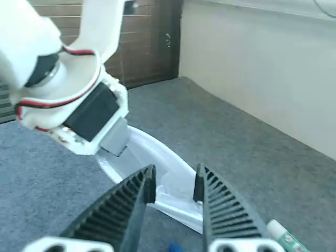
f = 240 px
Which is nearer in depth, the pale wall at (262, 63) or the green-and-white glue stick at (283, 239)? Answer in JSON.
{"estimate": "green-and-white glue stick"}

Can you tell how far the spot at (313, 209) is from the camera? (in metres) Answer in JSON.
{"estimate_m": 0.365}

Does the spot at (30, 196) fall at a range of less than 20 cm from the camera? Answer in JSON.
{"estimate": false}

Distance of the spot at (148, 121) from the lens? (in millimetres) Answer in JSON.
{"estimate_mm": 562}

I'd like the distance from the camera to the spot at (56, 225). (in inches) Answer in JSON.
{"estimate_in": 13.0}

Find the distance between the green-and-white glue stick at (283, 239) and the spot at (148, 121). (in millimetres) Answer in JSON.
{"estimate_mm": 364}

